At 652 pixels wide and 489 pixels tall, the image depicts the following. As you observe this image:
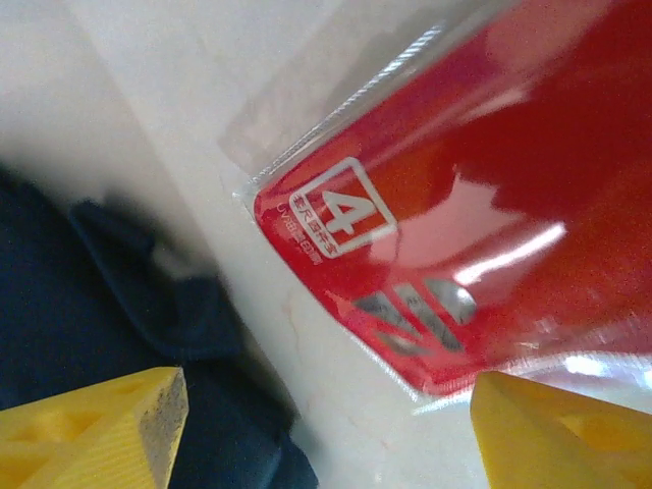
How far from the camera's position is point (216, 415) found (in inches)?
5.24

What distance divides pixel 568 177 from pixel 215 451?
130mm

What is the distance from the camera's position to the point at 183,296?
0.415 feet

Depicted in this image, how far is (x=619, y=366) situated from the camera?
0.087 metres

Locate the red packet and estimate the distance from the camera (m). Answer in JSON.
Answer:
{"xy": [458, 224], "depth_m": 0.079}

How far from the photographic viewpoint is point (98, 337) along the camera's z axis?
0.117 metres

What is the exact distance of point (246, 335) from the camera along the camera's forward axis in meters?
0.155

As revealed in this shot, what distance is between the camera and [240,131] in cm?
9.6

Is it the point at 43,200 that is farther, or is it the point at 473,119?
the point at 43,200

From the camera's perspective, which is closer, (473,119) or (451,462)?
(473,119)

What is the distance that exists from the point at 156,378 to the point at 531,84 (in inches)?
3.45

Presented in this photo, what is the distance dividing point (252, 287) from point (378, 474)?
0.374 feet

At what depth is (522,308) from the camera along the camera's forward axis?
86mm

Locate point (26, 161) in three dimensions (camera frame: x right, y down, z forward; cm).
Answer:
(-10.9, -3.1, 14.6)

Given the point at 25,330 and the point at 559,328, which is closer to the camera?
the point at 559,328

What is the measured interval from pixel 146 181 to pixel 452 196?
0.093 meters

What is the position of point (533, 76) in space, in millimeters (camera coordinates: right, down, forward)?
(32, -26, 61)

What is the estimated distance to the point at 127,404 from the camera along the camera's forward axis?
0.236 feet
